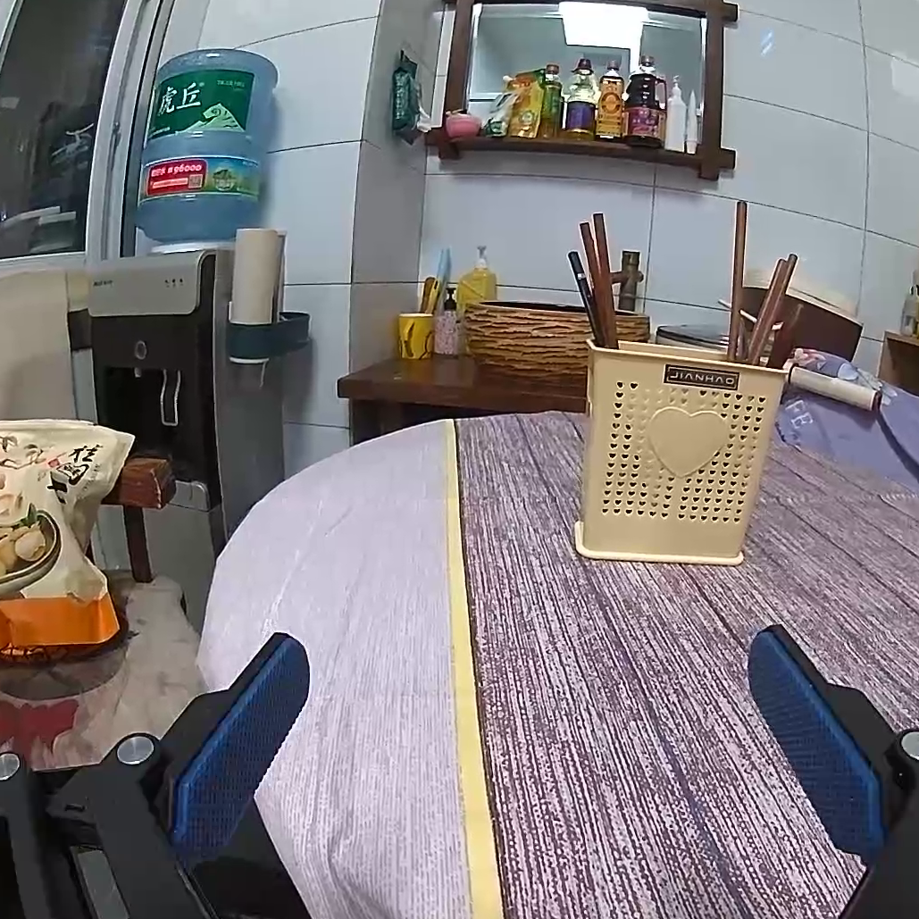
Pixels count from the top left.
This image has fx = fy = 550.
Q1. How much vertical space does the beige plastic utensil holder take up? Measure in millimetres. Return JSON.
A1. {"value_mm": 148}

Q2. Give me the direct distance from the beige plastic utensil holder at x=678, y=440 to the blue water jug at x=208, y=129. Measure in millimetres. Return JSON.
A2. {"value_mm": 959}

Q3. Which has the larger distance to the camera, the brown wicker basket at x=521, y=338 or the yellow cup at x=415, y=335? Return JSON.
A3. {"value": "yellow cup"}

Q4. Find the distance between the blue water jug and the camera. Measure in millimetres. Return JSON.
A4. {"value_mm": 705}

